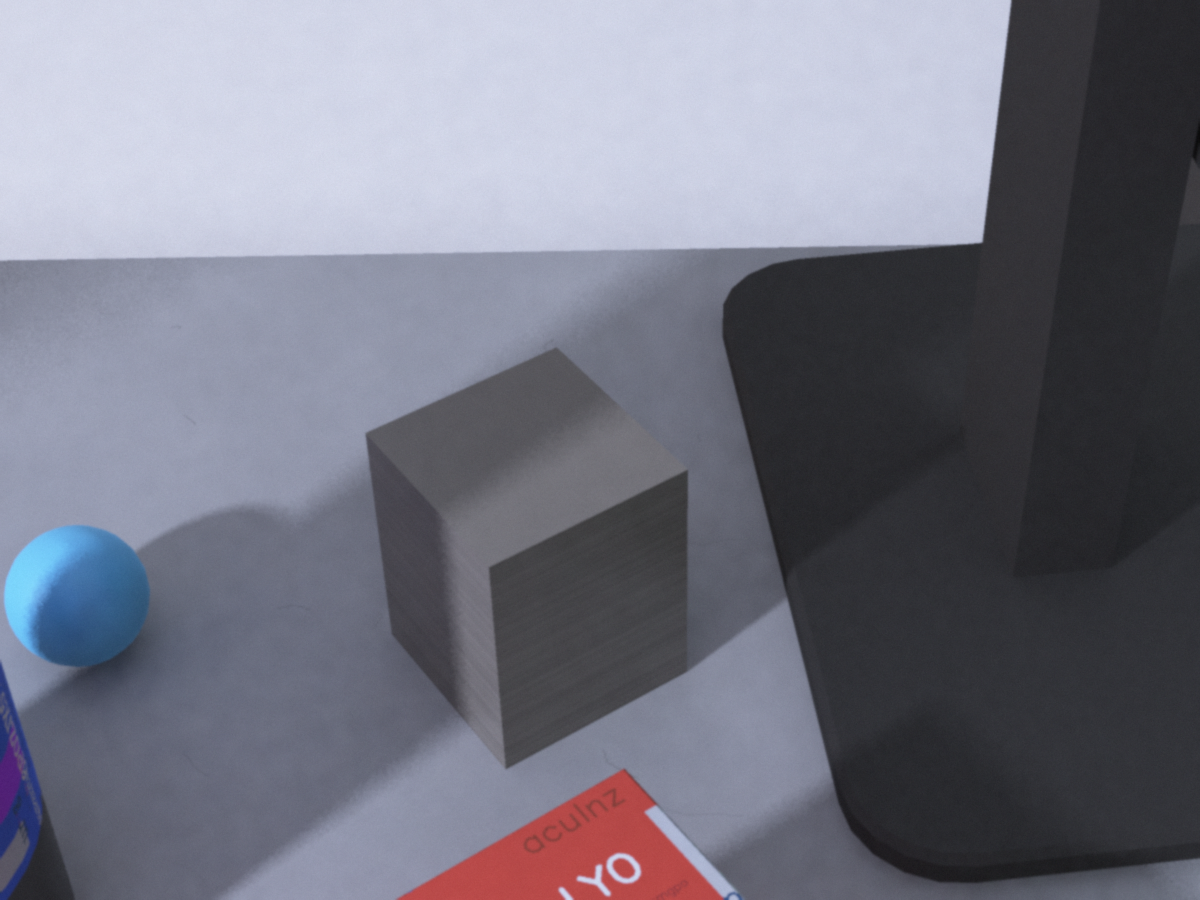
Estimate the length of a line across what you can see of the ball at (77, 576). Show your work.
True size ~ 3.4 cm
Opposite edges: (77, 525), (77, 666)
Apparent size = 666 - 525 = 141 px
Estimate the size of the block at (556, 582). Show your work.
True size ~ 8.5 cm
Opposite edges: (454, 393), (622, 705)
Apparent size = sqrt((622 - 454)**2 + (705 - 393)**2) = 354 px
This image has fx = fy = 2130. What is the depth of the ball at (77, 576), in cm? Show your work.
Distance = focal length * true size / apparent size = 2130 * 3.4 / 141 = 51.4 cm
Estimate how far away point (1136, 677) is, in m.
0.499
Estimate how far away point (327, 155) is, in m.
2.342
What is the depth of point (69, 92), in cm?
245.0
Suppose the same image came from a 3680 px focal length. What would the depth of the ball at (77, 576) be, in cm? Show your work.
Distance = focal length * true size / apparent size = 3680 * 3.4 / 141 = 88.7 cm
